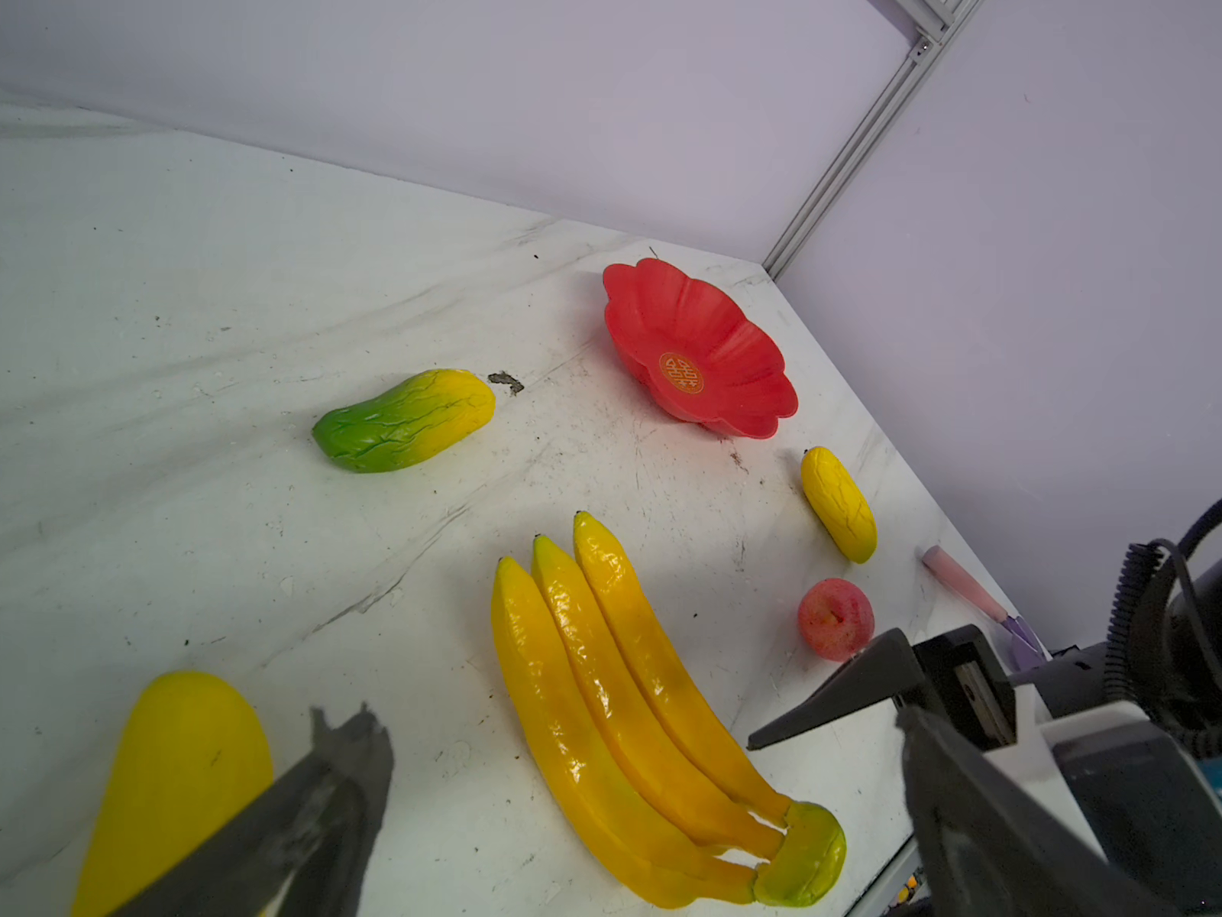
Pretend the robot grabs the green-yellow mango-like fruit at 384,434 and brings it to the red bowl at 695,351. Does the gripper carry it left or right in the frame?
Right
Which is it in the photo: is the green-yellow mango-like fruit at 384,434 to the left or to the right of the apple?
Left
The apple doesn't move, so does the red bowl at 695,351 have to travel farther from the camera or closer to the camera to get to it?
Closer
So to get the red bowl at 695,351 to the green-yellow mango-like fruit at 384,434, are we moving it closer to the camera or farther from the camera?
Closer
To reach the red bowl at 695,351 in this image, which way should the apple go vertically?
Up
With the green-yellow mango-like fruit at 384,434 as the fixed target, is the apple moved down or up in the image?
Up
